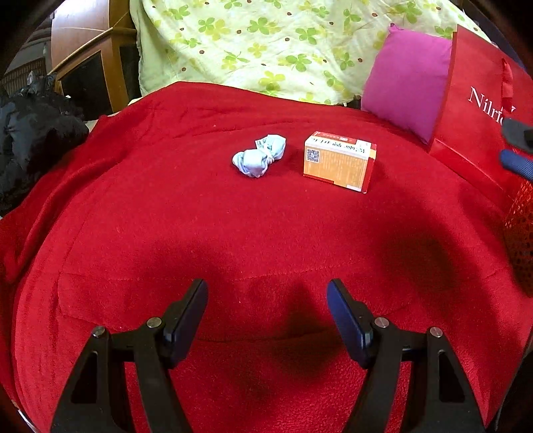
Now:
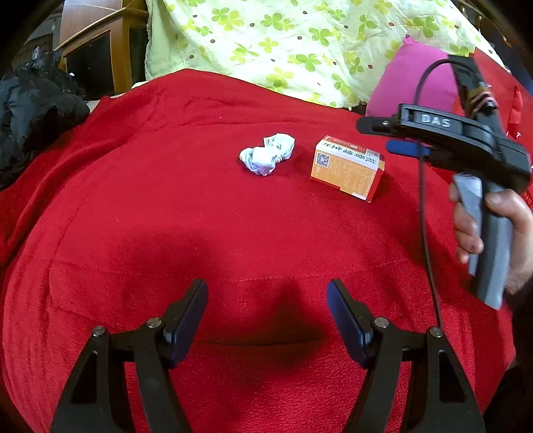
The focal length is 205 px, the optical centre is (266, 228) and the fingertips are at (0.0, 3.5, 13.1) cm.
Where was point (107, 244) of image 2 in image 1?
[110, 253]
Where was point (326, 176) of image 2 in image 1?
[318, 171]
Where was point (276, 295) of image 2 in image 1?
[273, 291]
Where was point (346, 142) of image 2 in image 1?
[336, 136]
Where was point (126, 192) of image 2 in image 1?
[126, 204]
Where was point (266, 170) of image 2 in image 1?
[258, 171]
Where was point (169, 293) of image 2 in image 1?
[169, 295]
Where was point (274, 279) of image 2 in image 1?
[272, 276]
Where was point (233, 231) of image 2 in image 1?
[228, 232]
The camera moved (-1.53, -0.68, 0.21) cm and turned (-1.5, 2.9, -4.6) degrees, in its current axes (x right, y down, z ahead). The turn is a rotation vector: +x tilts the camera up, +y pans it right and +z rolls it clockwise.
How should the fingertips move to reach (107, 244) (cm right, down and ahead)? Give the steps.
Same point in image 1: (110, 253)
Lens distortion: too large to triangulate
Depth ≈ 15.8 cm
Right of the camera ≈ -15.8 cm
Down from the camera ≈ 1.6 cm
Offset = (right, down, depth) − fingertips = (-15.8, 1.6, 15.8) − (0.0, 3.5, 13.1) = (-15.8, -1.9, 2.7) cm
Between the fingers? no
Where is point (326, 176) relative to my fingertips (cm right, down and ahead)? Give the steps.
Same point in image 1: (318, 171)
Lens distortion: small
With the camera's turn undone = (318, 171) rotated by (1.5, -2.9, 4.6) degrees = (312, 170)
Parallax in x = 312 − 326 = -14 px
Pixels from centre = 312 − 266 = 46 px
Depth = (focal length × move right − pixels from centre × move ahead) ÷ parallax = (205 × (-1.53) − 46 × 0.21) ÷ (-14) = (-313.65 − 9.66) ÷ (-14) = -323.31 ÷ (-14) = 23.1 cm
Right of the camera ≈ 7.2 cm
Down from the camera ≈ -6.2 cm
Offset = (right, down, depth) − fingertips = (7.2, -6.2, 23.1) − (0.0, 3.5, 13.1) = (7.2, -9.7, 10.0) cm
Between the fingers? no
